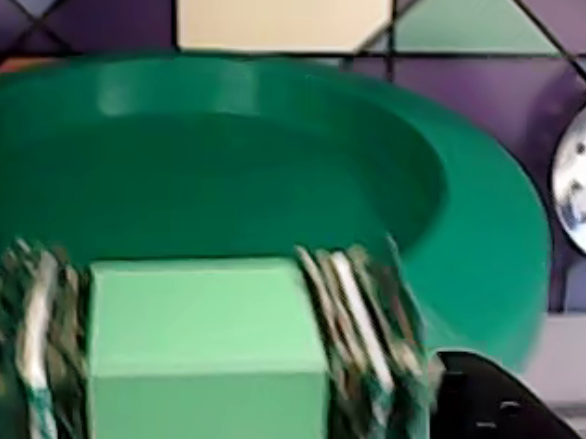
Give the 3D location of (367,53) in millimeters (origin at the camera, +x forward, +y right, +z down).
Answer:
(317, 19, -43)

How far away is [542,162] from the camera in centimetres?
33.7

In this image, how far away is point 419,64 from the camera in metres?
0.320

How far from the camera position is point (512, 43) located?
1.049 feet

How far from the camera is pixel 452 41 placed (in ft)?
1.042

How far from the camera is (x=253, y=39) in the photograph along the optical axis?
1.024 ft

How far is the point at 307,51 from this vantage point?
0.315 metres

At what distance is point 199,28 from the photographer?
12.16 inches

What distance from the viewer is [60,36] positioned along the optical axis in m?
0.307

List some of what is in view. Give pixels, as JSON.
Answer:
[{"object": "green block", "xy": [209, 430]}]

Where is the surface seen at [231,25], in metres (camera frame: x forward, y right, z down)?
(0.309, -0.016, -0.049)
